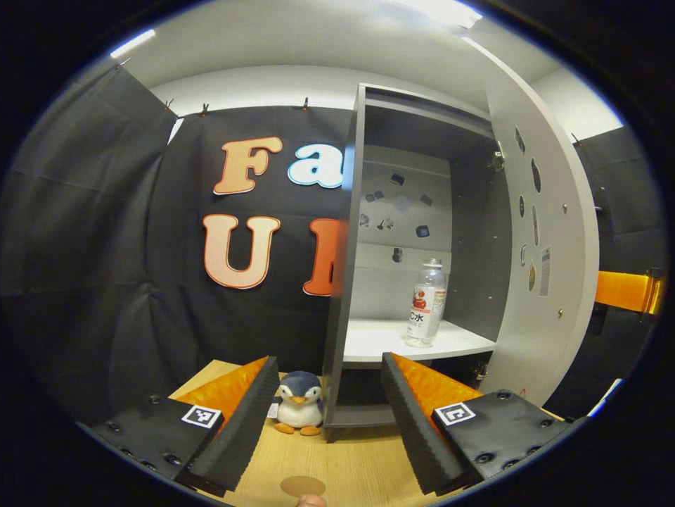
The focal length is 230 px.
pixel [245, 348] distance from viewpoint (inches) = 29.1
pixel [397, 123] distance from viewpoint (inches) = 18.1
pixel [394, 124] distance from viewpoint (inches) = 18.6
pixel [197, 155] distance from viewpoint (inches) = 30.4
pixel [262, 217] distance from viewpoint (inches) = 30.4
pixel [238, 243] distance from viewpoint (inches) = 30.1
